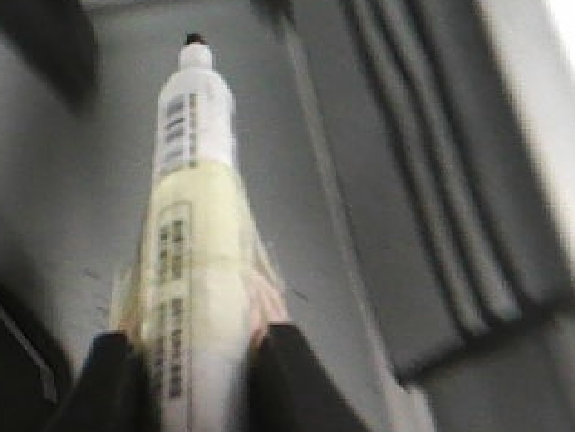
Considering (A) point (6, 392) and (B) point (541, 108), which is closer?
(B) point (541, 108)

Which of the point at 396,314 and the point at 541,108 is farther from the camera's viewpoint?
the point at 396,314

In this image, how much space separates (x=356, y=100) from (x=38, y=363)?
540 mm

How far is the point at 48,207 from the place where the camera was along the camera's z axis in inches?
43.80

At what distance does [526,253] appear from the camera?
40.1 cm

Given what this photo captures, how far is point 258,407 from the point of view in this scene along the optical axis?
99mm

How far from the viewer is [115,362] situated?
103 millimetres

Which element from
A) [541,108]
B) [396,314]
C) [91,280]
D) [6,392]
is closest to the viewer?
[541,108]

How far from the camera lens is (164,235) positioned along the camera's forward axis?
4.97 inches

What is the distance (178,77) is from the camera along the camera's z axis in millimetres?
157

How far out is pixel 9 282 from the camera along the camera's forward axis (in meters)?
1.077

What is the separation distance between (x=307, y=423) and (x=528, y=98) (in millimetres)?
219

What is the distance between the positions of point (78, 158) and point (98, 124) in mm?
54

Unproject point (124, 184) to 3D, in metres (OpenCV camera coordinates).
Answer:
(-0.210, -0.040, 1.131)

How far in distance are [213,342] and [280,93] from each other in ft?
3.549

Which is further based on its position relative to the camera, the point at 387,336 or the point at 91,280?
the point at 91,280

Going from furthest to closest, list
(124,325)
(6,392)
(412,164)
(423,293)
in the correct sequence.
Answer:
1. (6,392)
2. (423,293)
3. (412,164)
4. (124,325)

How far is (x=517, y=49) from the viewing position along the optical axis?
291 mm

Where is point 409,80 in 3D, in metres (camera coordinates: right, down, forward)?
(0.064, -0.071, 0.475)

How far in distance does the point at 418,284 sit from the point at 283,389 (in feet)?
1.461

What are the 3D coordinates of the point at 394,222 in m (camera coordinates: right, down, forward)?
(0.064, 0.003, 0.551)

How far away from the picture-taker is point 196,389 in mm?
103

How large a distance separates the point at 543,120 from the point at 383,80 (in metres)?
0.232
